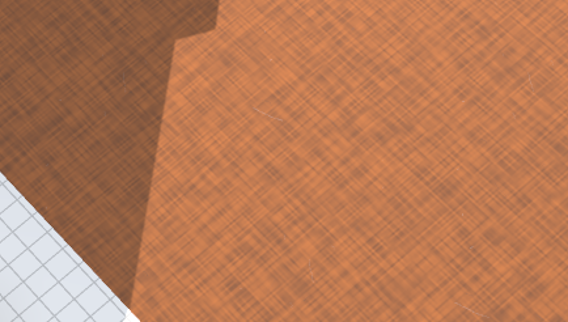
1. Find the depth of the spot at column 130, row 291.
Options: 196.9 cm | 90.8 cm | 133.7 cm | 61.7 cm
90.8 cm
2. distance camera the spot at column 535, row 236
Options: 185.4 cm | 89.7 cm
89.7 cm
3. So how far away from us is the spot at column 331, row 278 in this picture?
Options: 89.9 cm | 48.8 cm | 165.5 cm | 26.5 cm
89.9 cm
